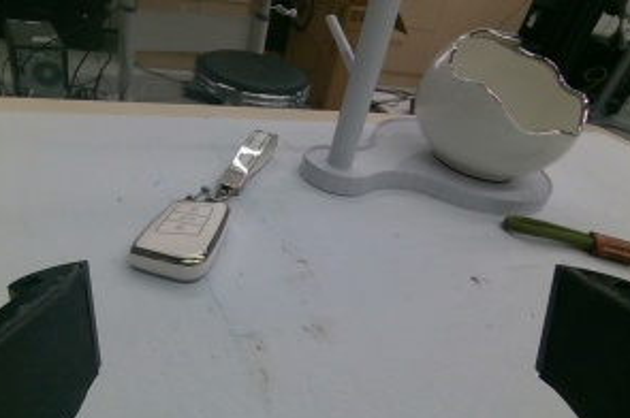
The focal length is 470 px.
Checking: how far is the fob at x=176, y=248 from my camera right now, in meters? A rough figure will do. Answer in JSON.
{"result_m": 0.24}
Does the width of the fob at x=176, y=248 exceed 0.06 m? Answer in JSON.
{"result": false}
